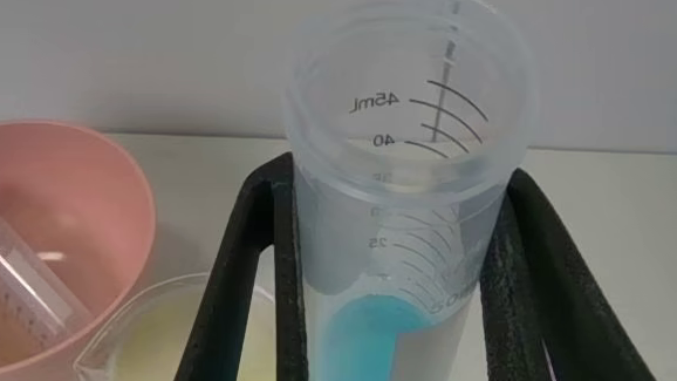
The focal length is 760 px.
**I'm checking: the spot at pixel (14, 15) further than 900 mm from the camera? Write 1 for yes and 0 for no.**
0

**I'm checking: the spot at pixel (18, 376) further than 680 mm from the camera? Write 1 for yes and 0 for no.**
0

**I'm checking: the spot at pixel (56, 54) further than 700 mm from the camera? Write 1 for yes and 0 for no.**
0

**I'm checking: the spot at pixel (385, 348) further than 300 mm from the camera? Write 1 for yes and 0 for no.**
0

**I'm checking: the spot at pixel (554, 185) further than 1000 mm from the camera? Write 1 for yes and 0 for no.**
0

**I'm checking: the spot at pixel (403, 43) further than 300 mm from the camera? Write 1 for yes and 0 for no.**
0

